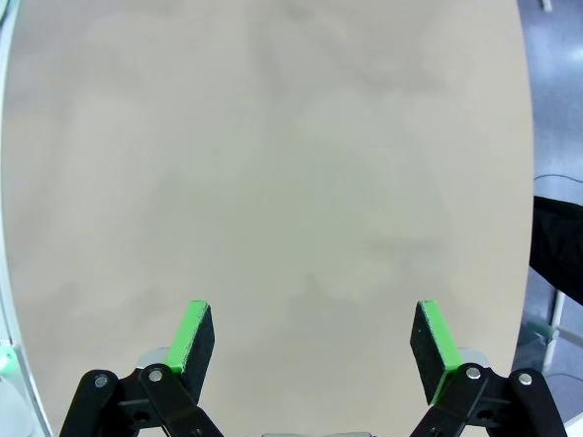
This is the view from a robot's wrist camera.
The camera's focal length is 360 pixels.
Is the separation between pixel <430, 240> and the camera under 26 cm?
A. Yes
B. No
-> B
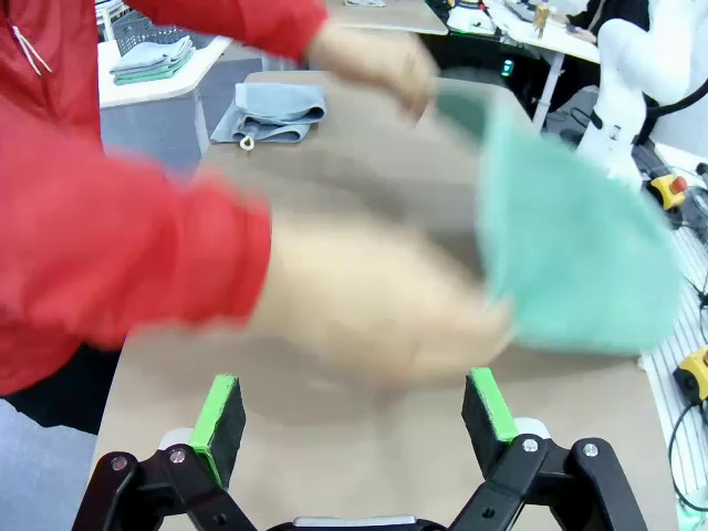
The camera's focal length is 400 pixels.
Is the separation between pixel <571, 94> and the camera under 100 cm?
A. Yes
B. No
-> B
